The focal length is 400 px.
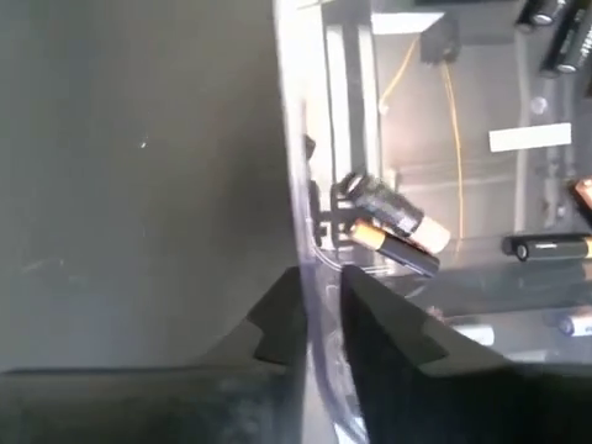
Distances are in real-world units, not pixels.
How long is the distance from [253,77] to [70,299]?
12.8cm

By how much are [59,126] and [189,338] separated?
0.360ft

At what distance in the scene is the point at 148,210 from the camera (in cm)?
17.6

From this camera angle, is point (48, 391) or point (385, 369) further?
point (385, 369)

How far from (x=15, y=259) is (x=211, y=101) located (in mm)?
111

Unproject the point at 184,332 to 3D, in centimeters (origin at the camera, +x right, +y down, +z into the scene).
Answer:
(-5.3, 5.2, 18.7)

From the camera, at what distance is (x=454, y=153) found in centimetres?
19.0

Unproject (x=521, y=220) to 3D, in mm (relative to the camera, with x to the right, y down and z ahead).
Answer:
(110, -1, 199)

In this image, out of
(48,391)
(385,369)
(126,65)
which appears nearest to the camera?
(48,391)

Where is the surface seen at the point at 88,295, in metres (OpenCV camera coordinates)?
(-0.094, 0.033, 0.179)

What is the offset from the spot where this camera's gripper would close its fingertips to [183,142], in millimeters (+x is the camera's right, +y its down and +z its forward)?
(-56, -54, 64)

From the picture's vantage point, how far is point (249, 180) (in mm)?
179

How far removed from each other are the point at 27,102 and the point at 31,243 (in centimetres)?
6.0

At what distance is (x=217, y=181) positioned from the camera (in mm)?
178

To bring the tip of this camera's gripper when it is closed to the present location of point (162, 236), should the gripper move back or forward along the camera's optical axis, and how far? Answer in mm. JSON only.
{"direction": "forward", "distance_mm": 69}

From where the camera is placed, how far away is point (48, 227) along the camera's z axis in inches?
6.78

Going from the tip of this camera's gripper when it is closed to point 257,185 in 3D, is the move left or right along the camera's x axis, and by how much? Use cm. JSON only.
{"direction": "left", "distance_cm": 2.5}

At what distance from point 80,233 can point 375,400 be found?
0.15m

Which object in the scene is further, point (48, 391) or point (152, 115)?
point (152, 115)

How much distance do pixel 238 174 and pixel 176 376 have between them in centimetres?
14.8

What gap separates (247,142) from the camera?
0.580 ft

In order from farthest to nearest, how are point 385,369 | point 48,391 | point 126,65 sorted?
point 126,65 > point 385,369 > point 48,391

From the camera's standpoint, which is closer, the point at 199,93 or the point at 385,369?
the point at 385,369

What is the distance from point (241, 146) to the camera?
17.7 centimetres

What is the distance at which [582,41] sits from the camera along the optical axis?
0.601ft

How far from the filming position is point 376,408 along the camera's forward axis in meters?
0.08

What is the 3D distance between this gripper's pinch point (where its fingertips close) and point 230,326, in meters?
0.09
